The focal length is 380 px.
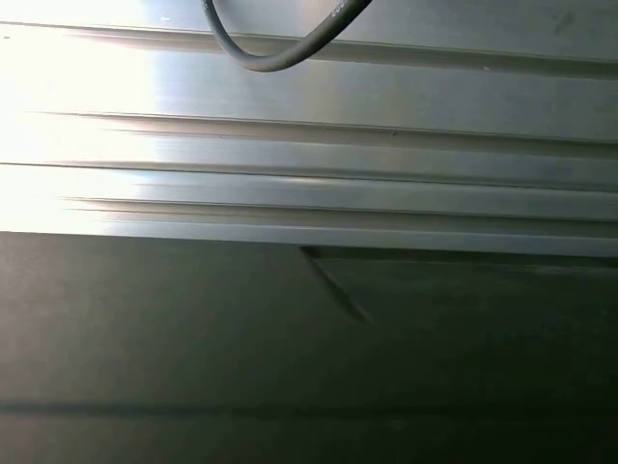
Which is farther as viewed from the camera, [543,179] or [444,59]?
[543,179]

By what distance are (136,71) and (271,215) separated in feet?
0.32

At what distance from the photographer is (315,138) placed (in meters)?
0.20

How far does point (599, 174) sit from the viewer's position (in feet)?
0.71

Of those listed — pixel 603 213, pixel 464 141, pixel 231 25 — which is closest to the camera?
pixel 231 25

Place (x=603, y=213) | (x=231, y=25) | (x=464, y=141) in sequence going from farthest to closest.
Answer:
(x=603, y=213) > (x=464, y=141) > (x=231, y=25)

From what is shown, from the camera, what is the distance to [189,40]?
0.601 ft

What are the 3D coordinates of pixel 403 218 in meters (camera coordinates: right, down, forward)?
(0.055, -0.012, 0.221)

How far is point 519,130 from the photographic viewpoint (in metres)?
0.20

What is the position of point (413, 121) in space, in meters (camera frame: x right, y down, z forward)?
(0.055, -0.060, 0.196)

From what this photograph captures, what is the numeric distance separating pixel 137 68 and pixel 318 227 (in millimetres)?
122

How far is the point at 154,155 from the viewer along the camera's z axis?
0.20 metres

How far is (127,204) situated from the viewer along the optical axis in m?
0.21

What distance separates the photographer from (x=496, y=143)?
205 mm

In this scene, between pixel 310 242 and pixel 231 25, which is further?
pixel 310 242

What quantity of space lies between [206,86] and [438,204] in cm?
14.1

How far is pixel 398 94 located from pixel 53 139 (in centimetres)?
17.8

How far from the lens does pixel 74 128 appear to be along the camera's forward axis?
7.55 inches

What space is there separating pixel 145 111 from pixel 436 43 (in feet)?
0.49

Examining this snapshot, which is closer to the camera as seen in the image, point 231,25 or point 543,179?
point 231,25

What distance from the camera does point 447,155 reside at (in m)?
0.21

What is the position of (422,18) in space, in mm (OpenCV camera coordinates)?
(57, -108, 186)

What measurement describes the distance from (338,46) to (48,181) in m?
0.17
